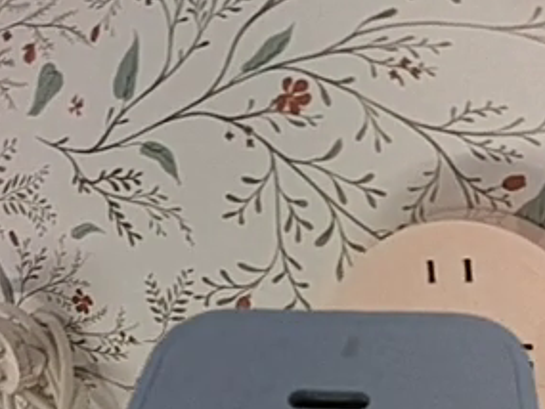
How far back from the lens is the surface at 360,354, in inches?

Somewhere near 2.7 inches.

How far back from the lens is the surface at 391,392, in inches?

Somewhere near 2.5 inches.

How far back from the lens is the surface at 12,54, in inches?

Somewhere near 13.6 inches.

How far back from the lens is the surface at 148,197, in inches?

Somewhere near 12.0 inches.

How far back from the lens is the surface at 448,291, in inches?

Somewhere near 8.2 inches.

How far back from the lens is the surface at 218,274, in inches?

Somewhere near 11.4 inches.

